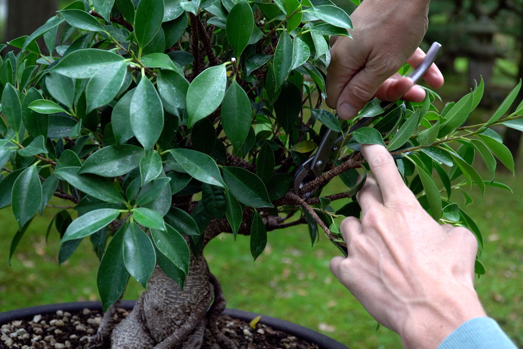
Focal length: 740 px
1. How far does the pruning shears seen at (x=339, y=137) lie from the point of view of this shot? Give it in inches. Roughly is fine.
28 inches
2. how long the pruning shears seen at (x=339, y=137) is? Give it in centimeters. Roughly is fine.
19 centimeters
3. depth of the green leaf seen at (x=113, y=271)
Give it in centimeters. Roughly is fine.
57 centimeters
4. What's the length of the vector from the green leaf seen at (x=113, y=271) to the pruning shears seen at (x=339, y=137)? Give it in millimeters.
262 millimeters
